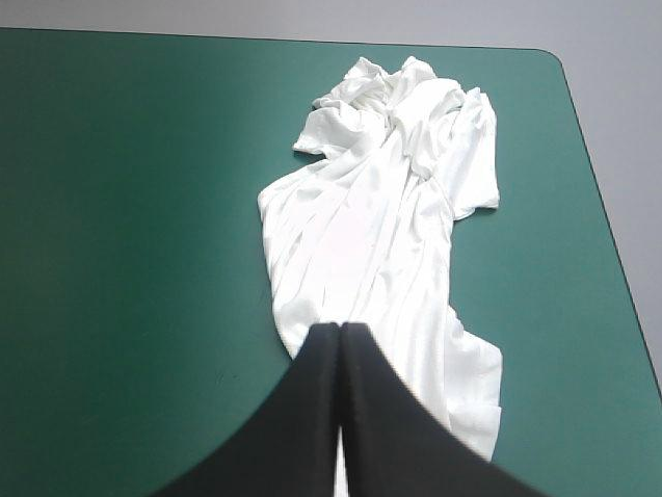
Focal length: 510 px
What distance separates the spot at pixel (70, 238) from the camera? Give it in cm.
Around 53.7 centimetres
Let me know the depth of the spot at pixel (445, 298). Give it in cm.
Around 49.6 centimetres
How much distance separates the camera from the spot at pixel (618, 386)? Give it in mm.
Around 474 millimetres
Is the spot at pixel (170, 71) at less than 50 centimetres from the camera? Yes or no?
No
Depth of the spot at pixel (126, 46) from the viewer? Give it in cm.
Around 70.6 centimetres
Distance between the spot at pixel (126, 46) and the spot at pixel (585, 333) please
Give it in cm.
Around 67.2 centimetres
